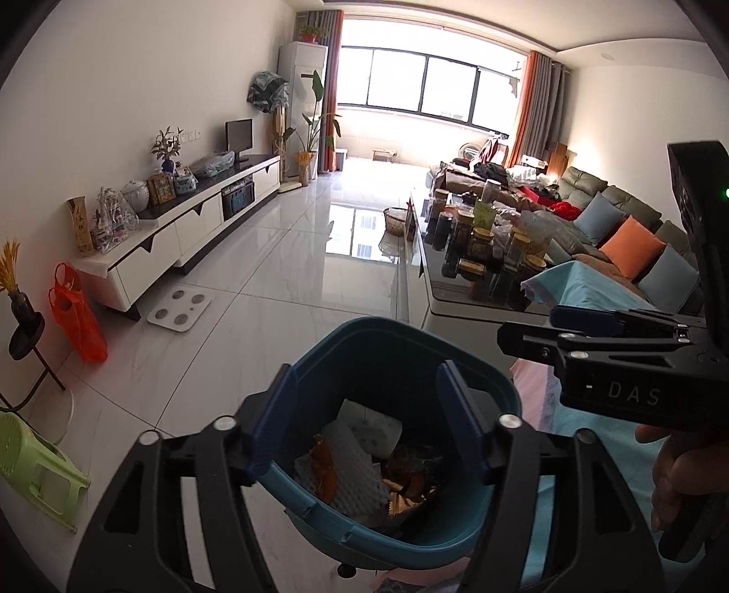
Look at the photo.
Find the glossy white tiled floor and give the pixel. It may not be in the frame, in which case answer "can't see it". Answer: x=273, y=283
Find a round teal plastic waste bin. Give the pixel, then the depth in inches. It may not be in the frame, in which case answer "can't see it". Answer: x=320, y=359, 9.2 inches
